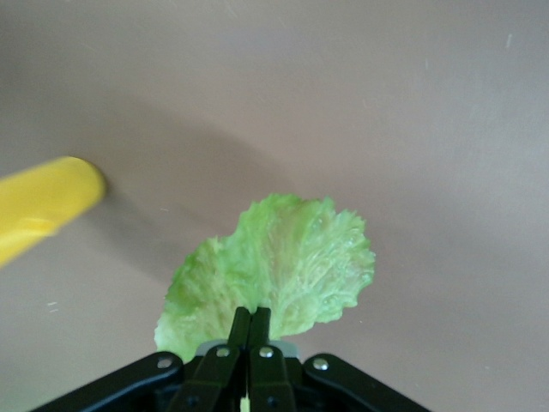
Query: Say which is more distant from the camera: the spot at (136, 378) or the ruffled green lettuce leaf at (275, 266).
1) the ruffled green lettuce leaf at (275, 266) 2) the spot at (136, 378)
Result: 1
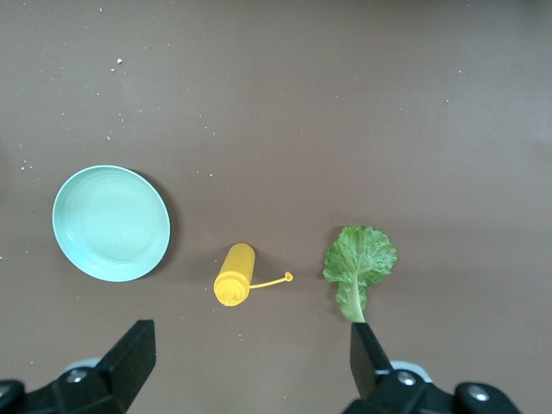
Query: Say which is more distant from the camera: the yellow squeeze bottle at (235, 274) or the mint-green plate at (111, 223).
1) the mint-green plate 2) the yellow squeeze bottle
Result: 1
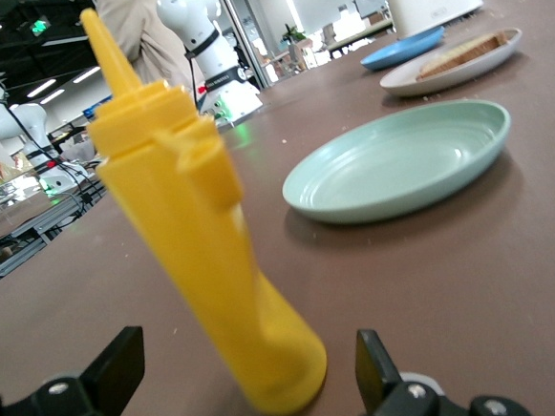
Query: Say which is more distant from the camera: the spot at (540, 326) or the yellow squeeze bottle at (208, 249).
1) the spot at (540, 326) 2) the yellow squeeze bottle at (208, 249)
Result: 1
